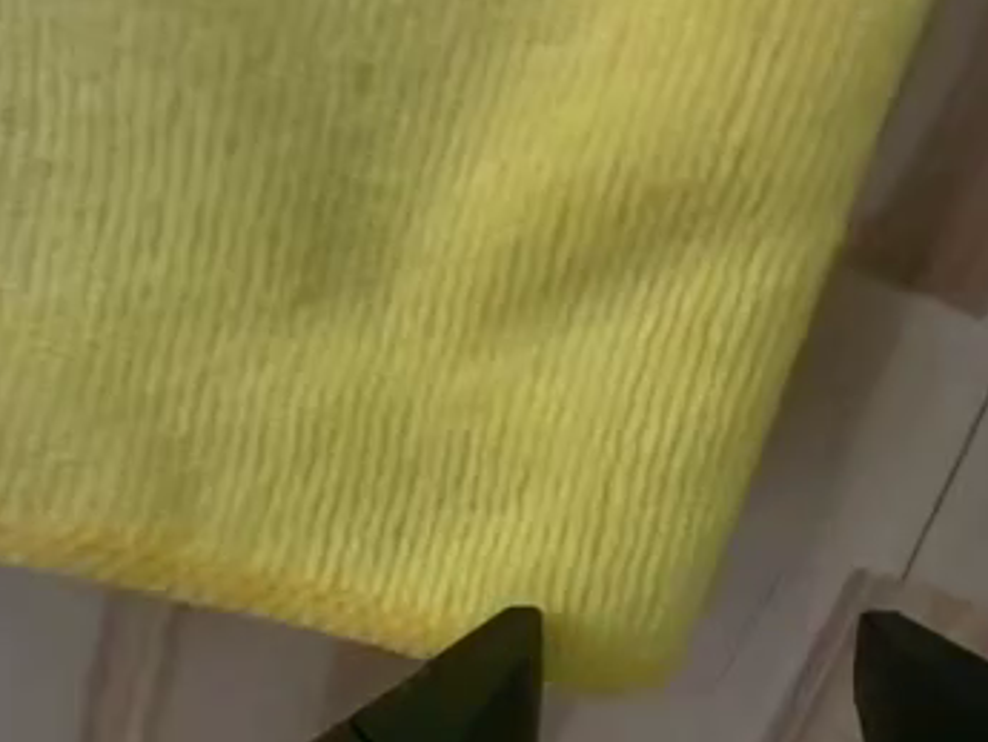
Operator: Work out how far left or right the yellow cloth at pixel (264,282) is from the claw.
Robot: Estimate: 2.1in left.
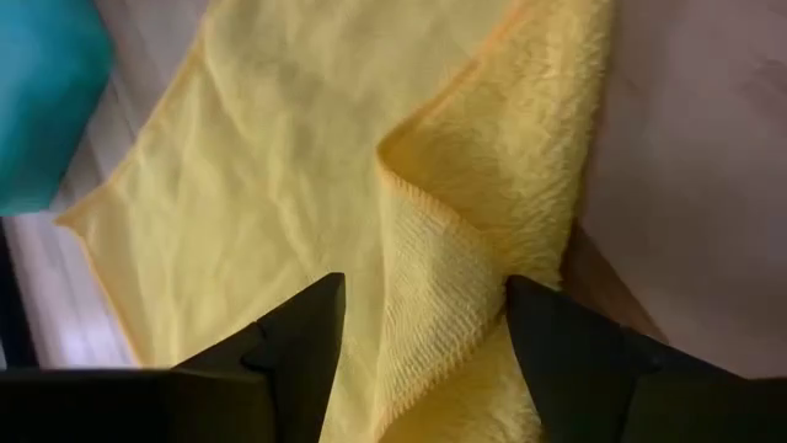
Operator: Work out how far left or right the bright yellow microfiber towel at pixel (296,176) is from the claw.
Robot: Estimate: 2.1in left.
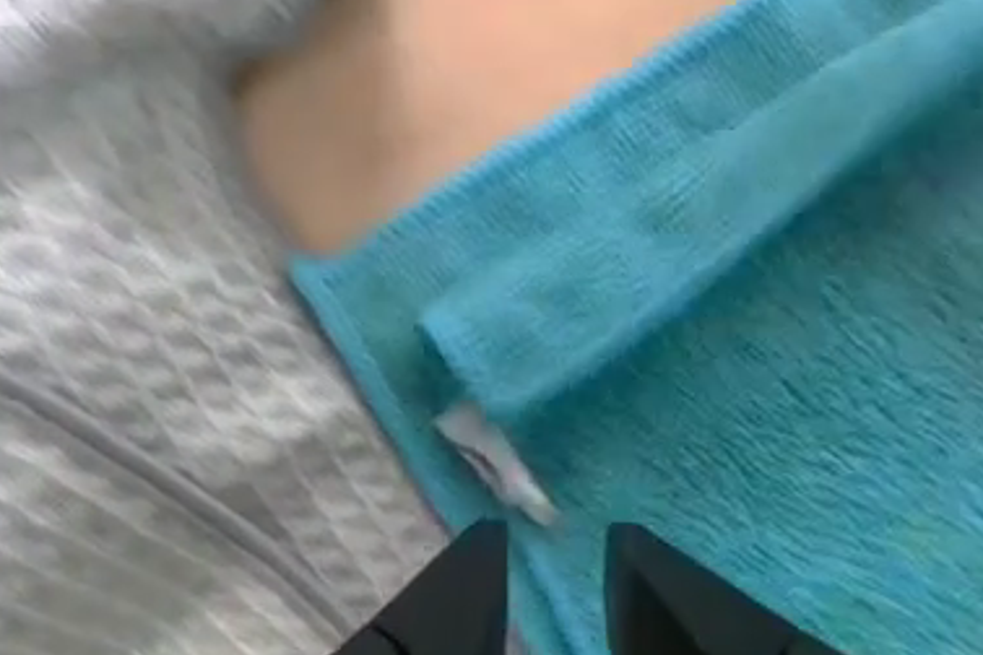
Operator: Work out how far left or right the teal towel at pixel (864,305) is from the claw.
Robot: Estimate: 2.7in right.
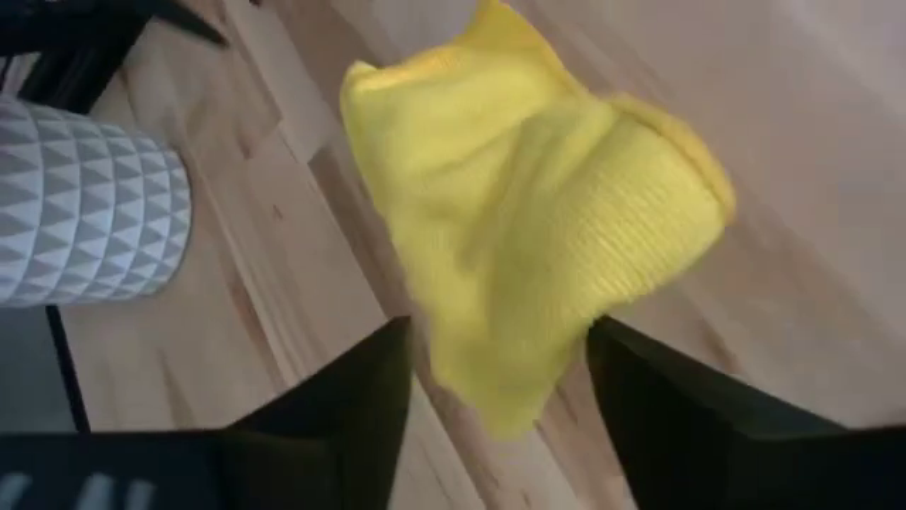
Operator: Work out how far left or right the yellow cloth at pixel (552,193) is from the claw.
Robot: Estimate: 0.5in right.
